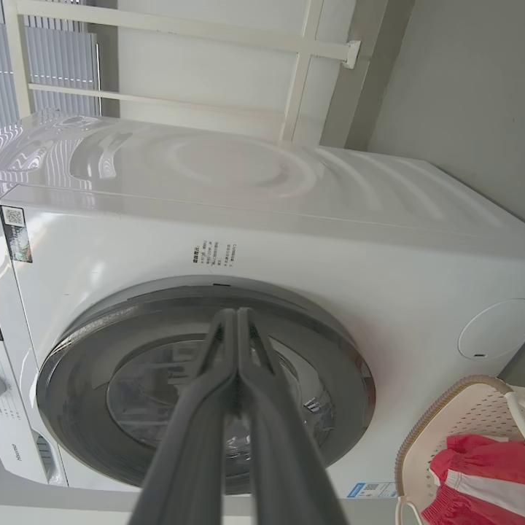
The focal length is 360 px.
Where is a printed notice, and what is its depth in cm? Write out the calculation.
Location: (214, 254)
Opposite edges: (193, 251), (235, 256)
Span in the image = sqrt((235 - 193)^2 + (256 - 251)^2) = 42 px
Real span: about 4.6 cm
Distance = focal length * real span / span in the image = 360 * 4.6 / 42 = 39.4 cm
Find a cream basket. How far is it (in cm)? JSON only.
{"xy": [483, 407], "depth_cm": 46.8}
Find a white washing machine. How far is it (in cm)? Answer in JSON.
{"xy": [100, 228], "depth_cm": 38.6}
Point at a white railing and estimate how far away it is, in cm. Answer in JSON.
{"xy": [302, 44], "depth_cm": 103.6}
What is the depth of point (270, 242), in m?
0.391
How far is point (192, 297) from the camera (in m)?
0.390
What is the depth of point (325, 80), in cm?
113.6
